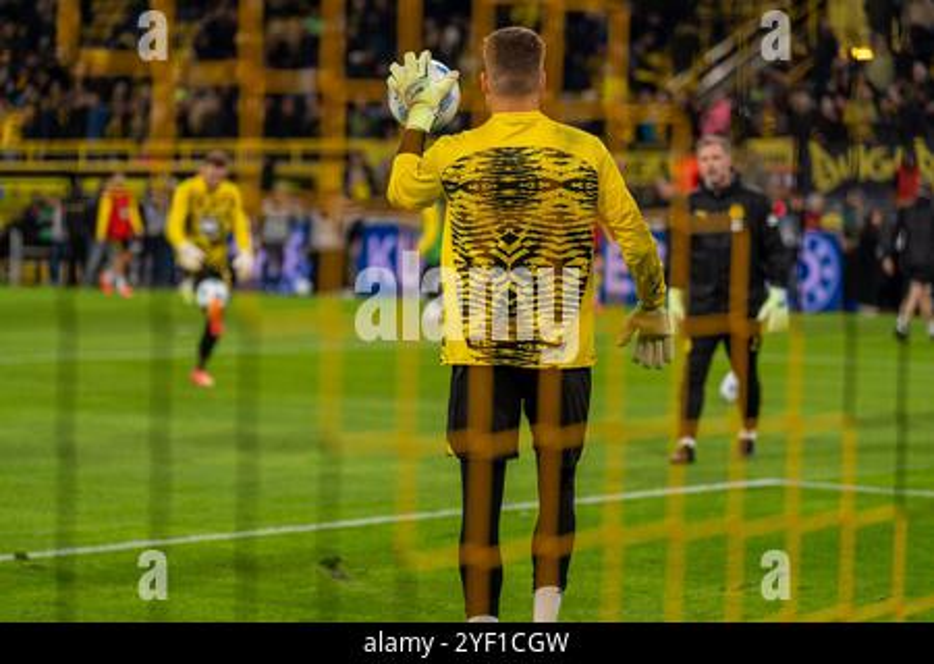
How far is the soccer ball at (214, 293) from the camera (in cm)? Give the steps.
Endpoints: (195, 292), (229, 292)
Actual span ≈ 33.2 cm
Apparent span = 229 - 195 = 34 px
Focal length ≈ 2220 px
Depth = focal length * actual span / apparent span = 2220 * 33.2 / 34 = 2167.8 cm
